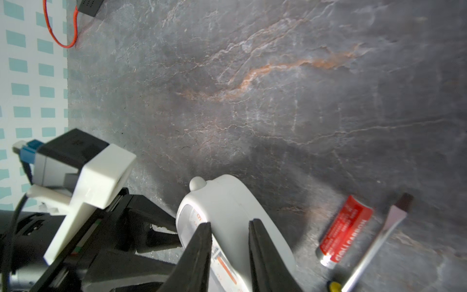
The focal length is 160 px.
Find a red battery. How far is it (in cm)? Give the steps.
Position in the image: (354, 215)
Edge pixels: (323, 265), (361, 203)
Size in the image = sqrt((361 - 323)^2 + (265 - 203)^2) = 73 px
True size: about 5.2 cm
Distance = focal length * true size / size in the image = 160 * 5.2 / 73 = 11.4 cm
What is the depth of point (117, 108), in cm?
29.8
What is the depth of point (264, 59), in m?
0.134
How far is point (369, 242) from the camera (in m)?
0.105
